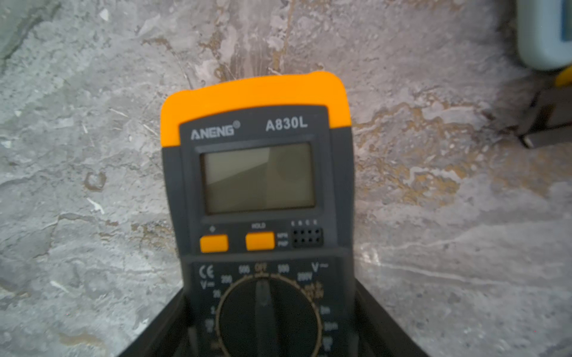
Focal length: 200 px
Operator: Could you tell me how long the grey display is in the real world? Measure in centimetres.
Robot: 4.0 cm
